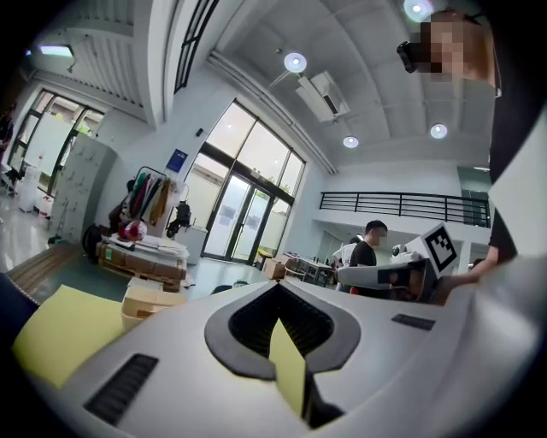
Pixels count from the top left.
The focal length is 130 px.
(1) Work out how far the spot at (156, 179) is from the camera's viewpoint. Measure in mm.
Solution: 1775 millimetres
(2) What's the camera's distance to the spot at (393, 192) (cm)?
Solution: 342.8 centimetres
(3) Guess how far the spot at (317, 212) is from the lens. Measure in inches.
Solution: 207.6 inches
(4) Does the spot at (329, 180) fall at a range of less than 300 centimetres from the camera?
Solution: no
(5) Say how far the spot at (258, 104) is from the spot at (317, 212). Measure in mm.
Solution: 4454 millimetres
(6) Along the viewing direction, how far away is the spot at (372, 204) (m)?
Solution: 3.876 metres
